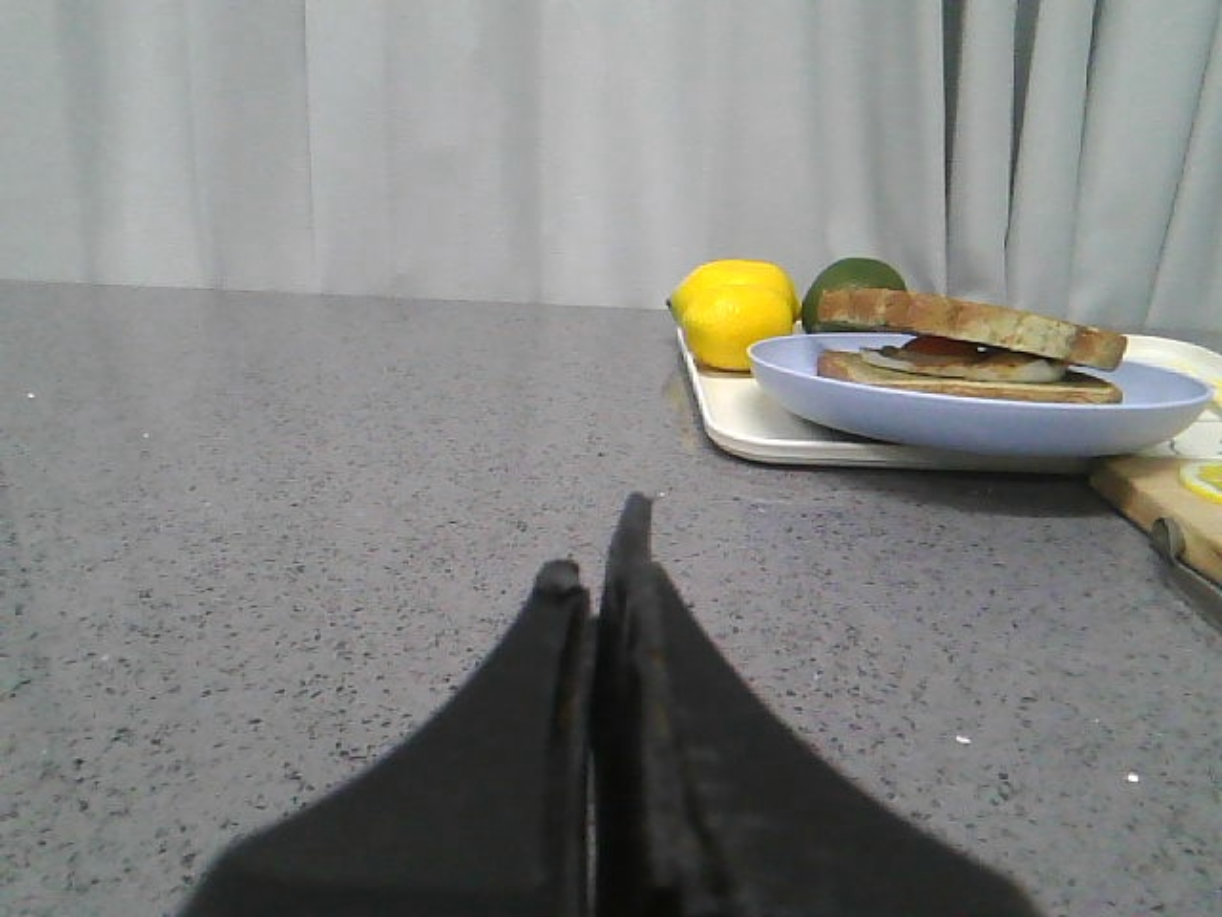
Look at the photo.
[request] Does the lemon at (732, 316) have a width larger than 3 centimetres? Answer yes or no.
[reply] yes
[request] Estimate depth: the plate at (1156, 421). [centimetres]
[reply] around 40.2 centimetres
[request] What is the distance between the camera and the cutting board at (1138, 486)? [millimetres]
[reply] around 408 millimetres
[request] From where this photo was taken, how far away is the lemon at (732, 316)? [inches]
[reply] around 22.8 inches
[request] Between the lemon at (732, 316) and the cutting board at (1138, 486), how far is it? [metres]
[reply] around 0.247 metres
